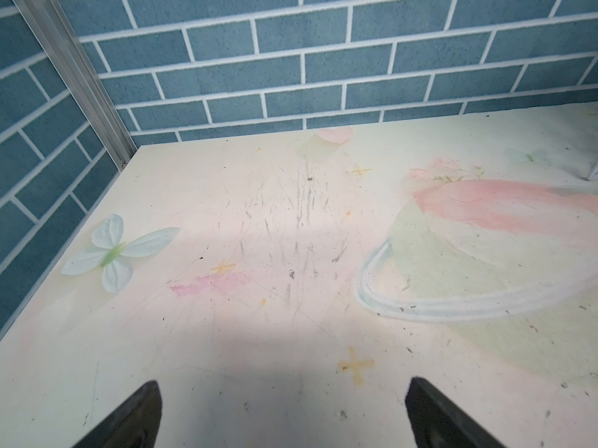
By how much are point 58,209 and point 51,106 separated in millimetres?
130

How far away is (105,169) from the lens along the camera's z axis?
15.97 inches

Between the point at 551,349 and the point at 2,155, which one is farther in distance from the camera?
the point at 2,155

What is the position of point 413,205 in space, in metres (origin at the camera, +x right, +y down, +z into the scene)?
(0.120, -0.017, 0.277)

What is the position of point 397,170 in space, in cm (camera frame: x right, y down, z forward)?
(11.9, -5.9, 32.2)

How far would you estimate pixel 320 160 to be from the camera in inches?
13.65

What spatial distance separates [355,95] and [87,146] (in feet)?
1.374

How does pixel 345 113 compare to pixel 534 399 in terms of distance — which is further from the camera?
pixel 345 113

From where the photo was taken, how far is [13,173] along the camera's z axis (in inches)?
10.79

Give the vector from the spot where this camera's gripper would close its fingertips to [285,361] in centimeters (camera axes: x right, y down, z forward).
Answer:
(-0.3, 3.4, 8.3)

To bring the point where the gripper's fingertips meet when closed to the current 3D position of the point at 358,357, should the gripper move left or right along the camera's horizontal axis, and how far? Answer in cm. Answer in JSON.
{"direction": "right", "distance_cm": 4.9}

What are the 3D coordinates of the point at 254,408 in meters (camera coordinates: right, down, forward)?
(-0.029, 0.112, 0.153)

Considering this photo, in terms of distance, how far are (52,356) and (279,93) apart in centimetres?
39.6

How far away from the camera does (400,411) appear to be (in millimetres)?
150

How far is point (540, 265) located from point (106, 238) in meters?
0.423

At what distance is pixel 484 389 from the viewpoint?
15.8 centimetres

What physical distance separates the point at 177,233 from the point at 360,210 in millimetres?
201

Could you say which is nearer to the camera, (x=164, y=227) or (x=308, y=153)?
(x=164, y=227)

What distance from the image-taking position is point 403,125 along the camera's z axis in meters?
0.392

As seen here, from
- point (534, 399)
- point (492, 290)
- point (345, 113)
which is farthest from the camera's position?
point (345, 113)

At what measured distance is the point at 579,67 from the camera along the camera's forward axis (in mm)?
400

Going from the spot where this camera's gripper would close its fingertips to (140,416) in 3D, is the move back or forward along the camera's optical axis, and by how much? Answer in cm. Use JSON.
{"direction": "back", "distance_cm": 1.9}

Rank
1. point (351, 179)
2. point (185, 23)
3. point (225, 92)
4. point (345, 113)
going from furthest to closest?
point (345, 113) → point (225, 92) → point (185, 23) → point (351, 179)

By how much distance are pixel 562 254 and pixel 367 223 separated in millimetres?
158

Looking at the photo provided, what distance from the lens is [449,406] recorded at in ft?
0.244

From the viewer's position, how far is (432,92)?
41.1 cm

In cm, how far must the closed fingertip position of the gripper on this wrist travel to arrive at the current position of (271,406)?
8.3
